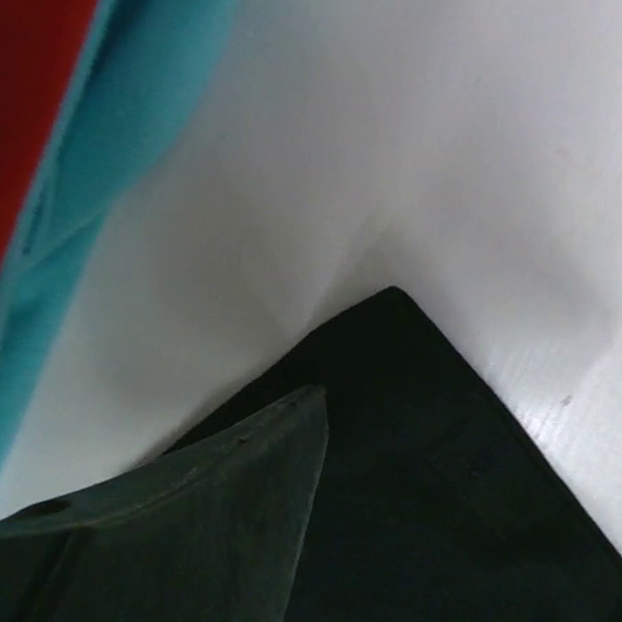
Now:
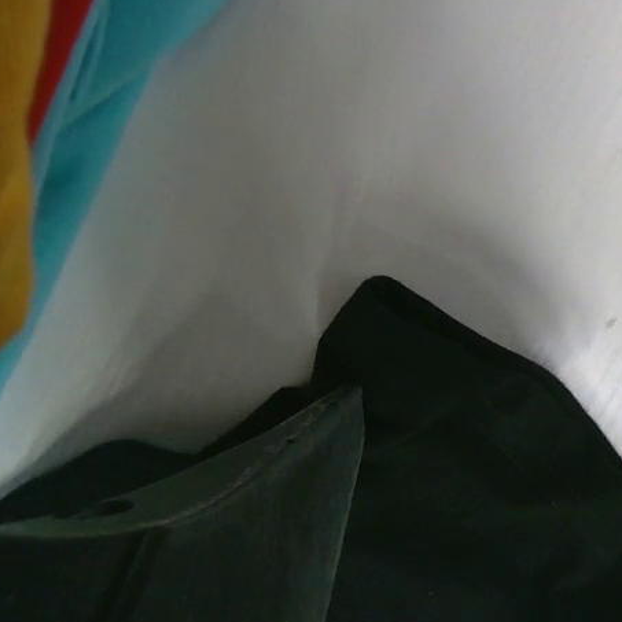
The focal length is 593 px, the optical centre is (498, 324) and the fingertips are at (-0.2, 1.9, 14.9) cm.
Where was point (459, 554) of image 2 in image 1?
[437, 619]
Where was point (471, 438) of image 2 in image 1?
[446, 505]
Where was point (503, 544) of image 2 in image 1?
[480, 609]
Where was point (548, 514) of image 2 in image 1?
[524, 579]
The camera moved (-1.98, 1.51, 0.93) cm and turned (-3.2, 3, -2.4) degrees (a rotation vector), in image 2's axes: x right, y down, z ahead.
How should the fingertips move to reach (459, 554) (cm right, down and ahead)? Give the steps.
In image 1: (437, 619)
Lens distortion: small
With the camera's turn undone = (437, 619) rotated by (3.2, -3, 2.4) degrees = (396, 577)
Parallax in x = 396 − 459 = -63 px
Pixels from centre = 396 − 498 = -102 px
Depth = (focal length × move right − pixels from centre × move ahead) ÷ parallax = (593 × (-1.98) − (-102) × 0.93) ÷ (-63) = (-1174.14 − (-94.86)) ÷ (-63) = -1079.28 ÷ (-63) = 17.1 cm
Right of the camera = (x − centre x) × depth ÷ focal length = (459 − 498) × 17.1 ÷ 593 = -1.1 cm
Down from the camera = (y − centre y) × depth ÷ focal length = (554 − 324) × 17.1 ÷ 593 = 6.6 cm
Offset = (right, down, depth) − fingertips = (-1.1, 6.6, 17.1) − (-0.2, 1.9, 14.9) = (-0.9, 4.7, 2.2) cm
Between the fingers? no
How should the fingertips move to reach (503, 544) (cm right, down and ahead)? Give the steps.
In image 1: (480, 609)
Lens distortion: small
With the camera's turn undone = (480, 609) rotated by (3.2, -3, 2.4) degrees = (439, 569)
Parallax in x = 439 − 503 = -64 px
Pixels from centre = 439 − 498 = -59 px
Depth = (focal length × move right − pixels from centre × move ahead) ÷ parallax = (593 × (-1.98) − (-59) × 0.93) ÷ (-64) = (-1174.14 − (-54.87)) ÷ (-64) = -1119.27 ÷ (-64) = 17.5 cm
Right of the camera = (x − centre x) × depth ÷ focal length = (503 − 498) × 17.5 ÷ 593 = 0.1 cm
Down from the camera = (y − centre y) × depth ÷ focal length = (544 − 324) × 17.5 ÷ 593 = 6.5 cm
Offset = (right, down, depth) − fingertips = (0.1, 6.5, 17.5) − (-0.2, 1.9, 14.9) = (0.3, 4.6, 2.6) cm
Between the fingers? no
